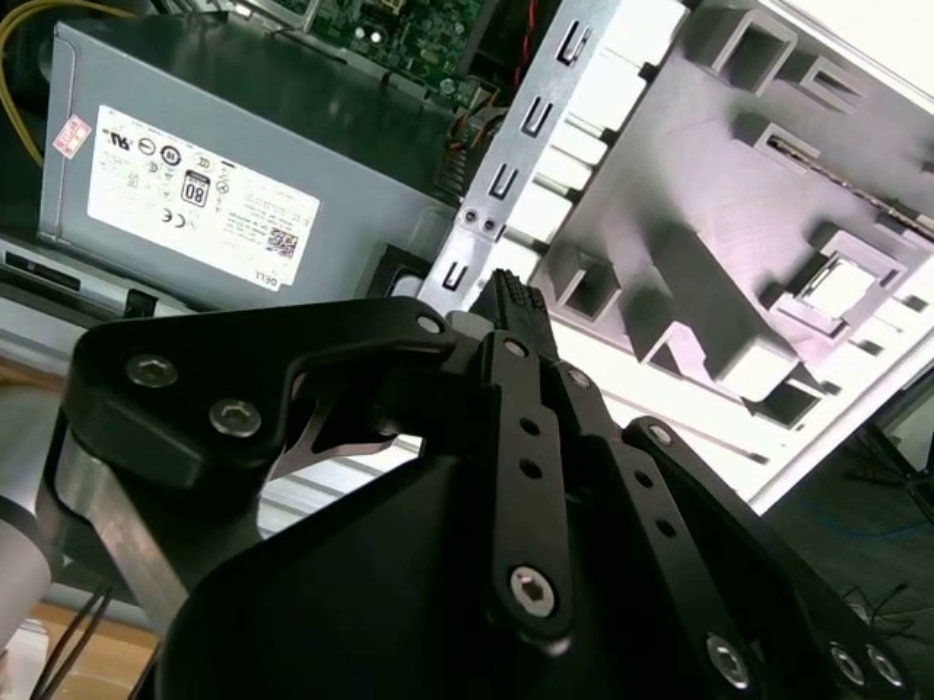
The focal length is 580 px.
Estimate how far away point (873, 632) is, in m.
0.083
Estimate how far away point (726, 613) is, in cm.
7.1
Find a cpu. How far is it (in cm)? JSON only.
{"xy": [841, 292], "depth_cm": 36.8}
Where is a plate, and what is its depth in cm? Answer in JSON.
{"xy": [701, 162], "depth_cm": 34.2}
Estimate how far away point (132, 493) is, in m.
0.072
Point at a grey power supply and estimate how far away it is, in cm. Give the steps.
Position in the image: (221, 175)
Endpoints: (45, 147), (434, 178)
Size in the image = √((434 - 45)² + (178 - 147)²) = 390 px
Actual size ≈ 13.5 cm
Distance = focal length · actual size / size in the image = 580 · 13.5 / 390 = 20.1 cm
